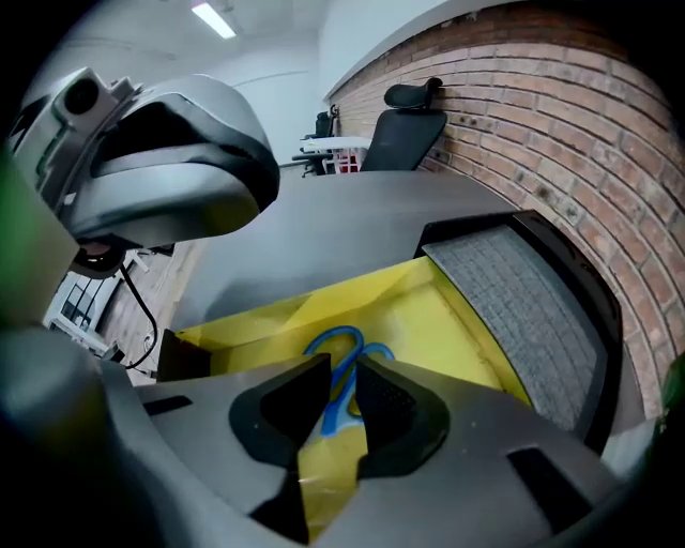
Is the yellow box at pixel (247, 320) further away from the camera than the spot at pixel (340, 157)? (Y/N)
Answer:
N
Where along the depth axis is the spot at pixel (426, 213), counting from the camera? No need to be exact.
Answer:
25 cm
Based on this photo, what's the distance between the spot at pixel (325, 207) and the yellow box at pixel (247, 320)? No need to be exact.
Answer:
23 cm
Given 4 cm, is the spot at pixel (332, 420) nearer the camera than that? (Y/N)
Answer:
N
